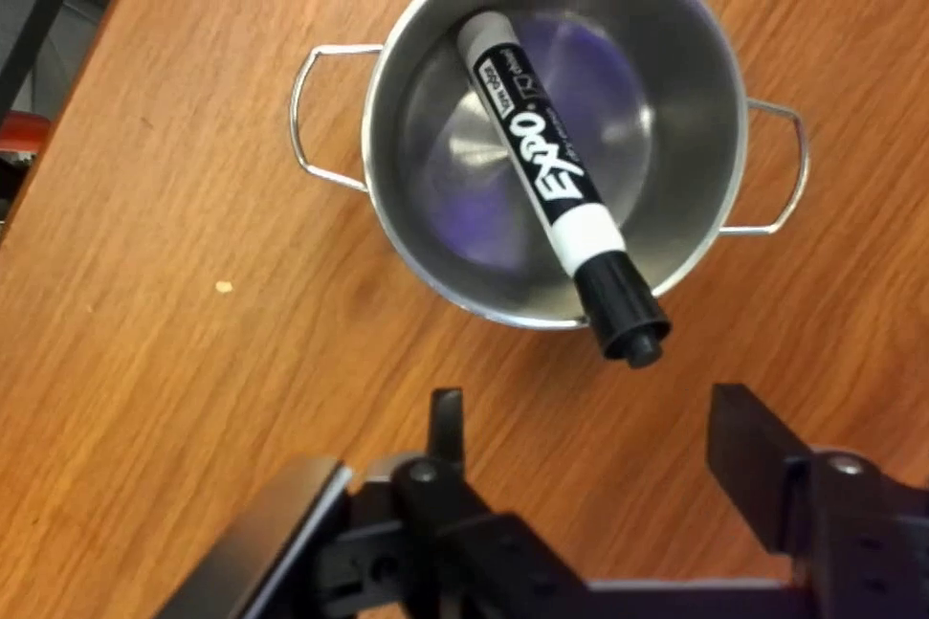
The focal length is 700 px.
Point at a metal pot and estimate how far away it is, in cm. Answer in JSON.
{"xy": [633, 60], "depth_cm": 21.2}
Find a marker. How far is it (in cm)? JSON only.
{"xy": [630, 323], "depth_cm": 15.8}
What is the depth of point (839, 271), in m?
0.251
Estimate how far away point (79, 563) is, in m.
0.273
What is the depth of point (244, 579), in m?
0.095
